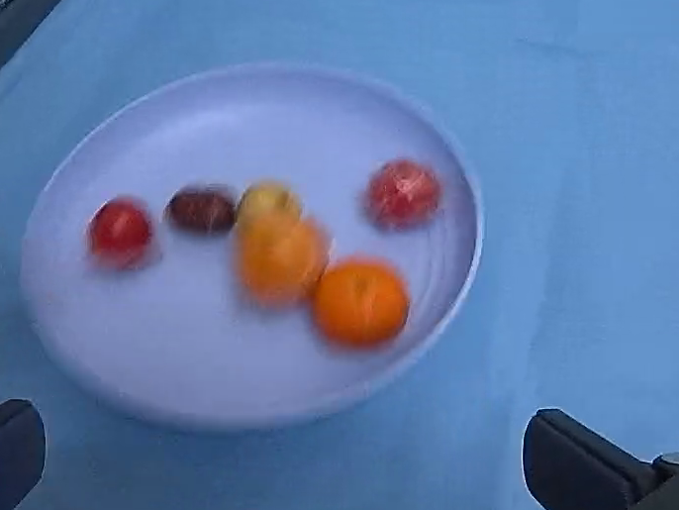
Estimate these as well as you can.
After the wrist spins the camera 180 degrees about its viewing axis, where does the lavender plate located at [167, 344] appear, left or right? Right
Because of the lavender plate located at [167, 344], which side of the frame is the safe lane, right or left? Right
